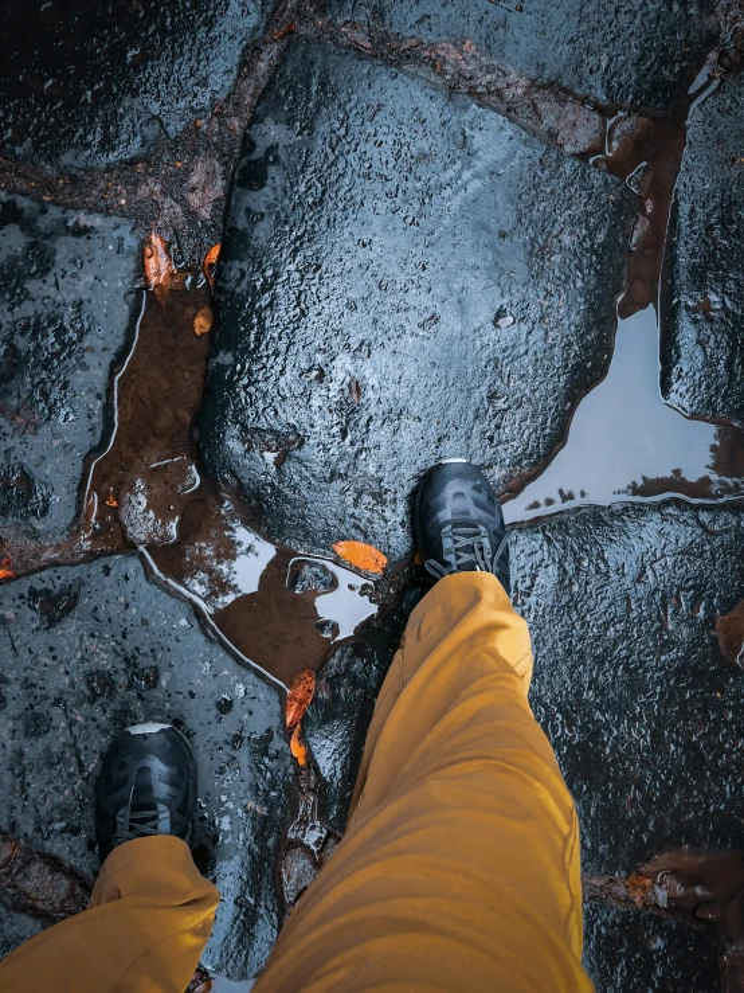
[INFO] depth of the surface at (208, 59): 100.6 cm.
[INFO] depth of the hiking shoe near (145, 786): 93.8 cm.
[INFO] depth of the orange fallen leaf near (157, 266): 100.3 cm.
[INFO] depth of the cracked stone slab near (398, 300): 100.4 cm.
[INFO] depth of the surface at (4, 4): 98.0 cm.
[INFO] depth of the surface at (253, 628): 100.2 cm.
